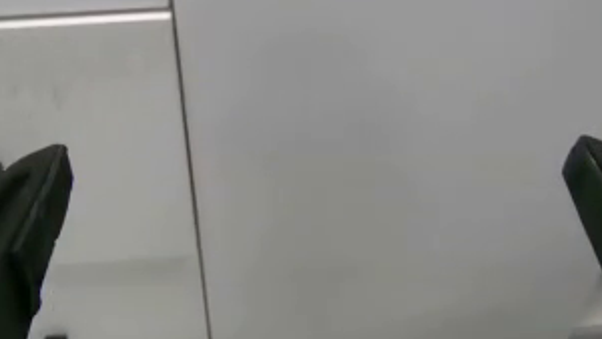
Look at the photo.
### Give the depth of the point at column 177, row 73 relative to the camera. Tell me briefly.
44.0 centimeters, roughly.

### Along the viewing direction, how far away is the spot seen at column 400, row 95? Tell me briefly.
Looks like 48.1 centimeters.

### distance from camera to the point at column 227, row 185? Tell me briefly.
Roughly 50.7 centimeters.

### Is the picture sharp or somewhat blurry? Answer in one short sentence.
The picture is somewhat blurry.

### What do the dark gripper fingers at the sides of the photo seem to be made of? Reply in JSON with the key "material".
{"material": "plastic or rubber"}

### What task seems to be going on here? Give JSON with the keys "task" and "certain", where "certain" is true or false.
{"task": "moving an open gripper near a pale, flat surface", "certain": false}

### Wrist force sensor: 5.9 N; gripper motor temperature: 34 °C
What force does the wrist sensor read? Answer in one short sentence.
The wrist force sensor reads 5.9 N.

